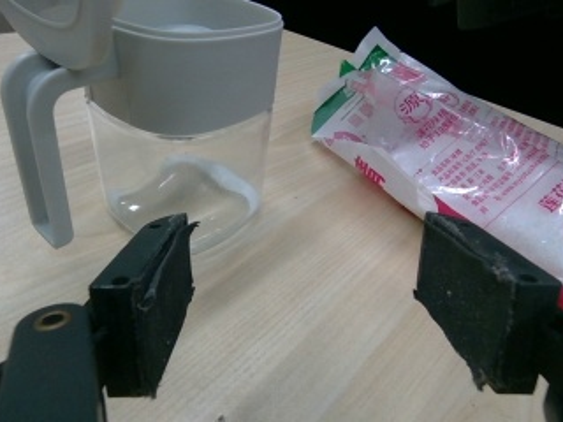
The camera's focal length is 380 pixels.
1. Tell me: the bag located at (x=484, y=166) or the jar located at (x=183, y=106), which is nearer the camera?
The jar
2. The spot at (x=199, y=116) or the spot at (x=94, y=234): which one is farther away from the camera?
The spot at (x=94, y=234)
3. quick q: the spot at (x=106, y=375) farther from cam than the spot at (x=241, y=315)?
No
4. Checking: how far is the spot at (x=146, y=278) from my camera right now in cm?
About 6.9 centimeters
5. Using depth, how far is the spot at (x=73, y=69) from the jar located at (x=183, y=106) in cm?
About 3.6 centimeters
